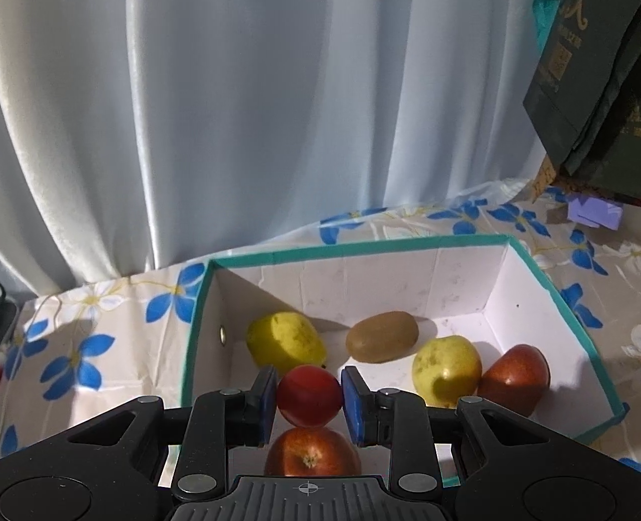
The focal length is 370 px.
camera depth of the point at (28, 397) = 307 mm
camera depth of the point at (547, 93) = 394 mm
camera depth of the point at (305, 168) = 495 mm
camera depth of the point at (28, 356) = 352 mm
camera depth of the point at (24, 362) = 344 mm
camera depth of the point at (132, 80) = 312 mm
